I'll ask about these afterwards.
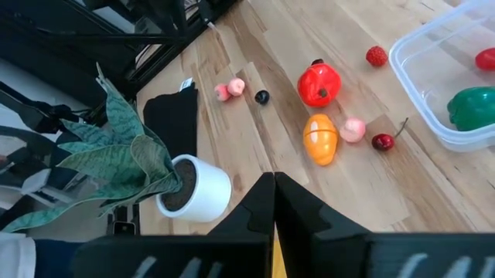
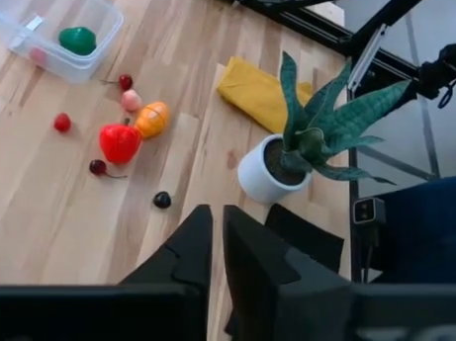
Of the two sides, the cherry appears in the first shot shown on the right.
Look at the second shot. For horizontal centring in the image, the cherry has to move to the right.
